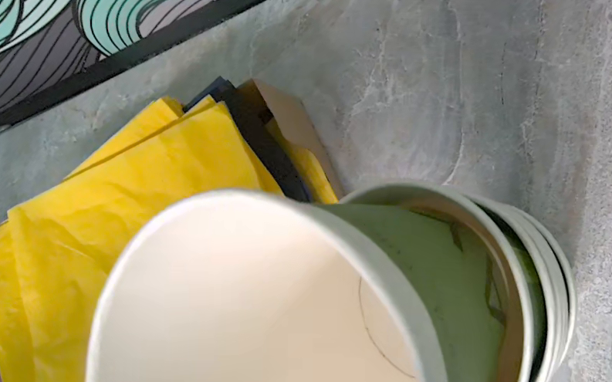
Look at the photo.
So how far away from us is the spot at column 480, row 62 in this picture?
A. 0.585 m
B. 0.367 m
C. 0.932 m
B. 0.367 m

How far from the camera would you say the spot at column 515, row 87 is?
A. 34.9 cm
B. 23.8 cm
A. 34.9 cm

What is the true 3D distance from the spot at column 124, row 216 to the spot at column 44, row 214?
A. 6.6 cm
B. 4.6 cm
A. 6.6 cm

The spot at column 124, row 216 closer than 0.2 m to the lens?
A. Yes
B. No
B. No

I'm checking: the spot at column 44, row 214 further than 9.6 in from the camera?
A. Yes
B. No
A. Yes

